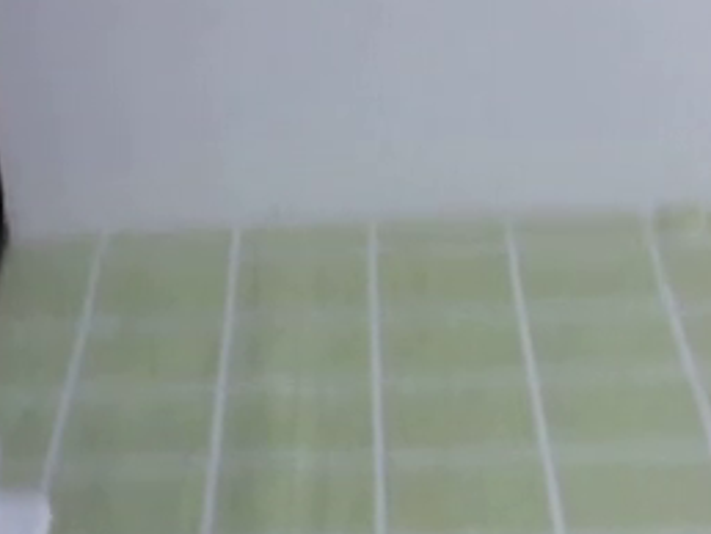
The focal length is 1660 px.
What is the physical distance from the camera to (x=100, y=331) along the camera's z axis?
0.535 metres

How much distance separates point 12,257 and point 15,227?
0.068 ft

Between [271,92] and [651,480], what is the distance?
0.649ft

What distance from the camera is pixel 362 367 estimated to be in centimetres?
51.4

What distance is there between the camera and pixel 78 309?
0.544 metres

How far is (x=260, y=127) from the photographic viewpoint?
58.1 centimetres

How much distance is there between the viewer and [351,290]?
1.813 ft

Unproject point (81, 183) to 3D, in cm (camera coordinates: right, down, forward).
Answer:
(-9.7, -3.0, 58.9)

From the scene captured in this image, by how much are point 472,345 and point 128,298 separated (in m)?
0.116

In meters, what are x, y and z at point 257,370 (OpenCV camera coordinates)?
(-0.030, 0.032, 0.514)

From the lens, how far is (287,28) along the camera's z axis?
0.568 meters

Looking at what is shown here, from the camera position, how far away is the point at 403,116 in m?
0.581

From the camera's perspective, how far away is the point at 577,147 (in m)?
0.588

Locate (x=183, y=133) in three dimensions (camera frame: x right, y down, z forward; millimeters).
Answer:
(-60, -46, 582)

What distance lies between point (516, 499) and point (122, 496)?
0.110 meters

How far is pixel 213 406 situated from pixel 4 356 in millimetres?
74

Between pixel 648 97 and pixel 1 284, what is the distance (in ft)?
0.751

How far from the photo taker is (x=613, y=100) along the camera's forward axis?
58.0 centimetres
